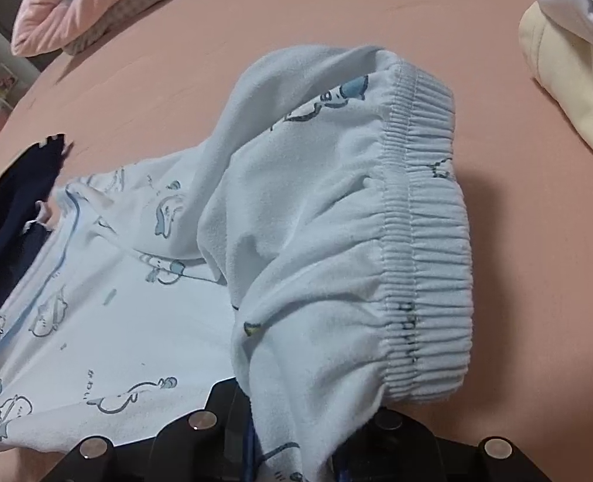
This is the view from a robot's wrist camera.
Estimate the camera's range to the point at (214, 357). approx. 13.8 centimeters
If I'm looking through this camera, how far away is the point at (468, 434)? approx. 10.3 centimeters
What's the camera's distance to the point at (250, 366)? approx. 8.5 centimeters
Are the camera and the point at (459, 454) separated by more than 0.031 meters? yes
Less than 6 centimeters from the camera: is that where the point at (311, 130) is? no
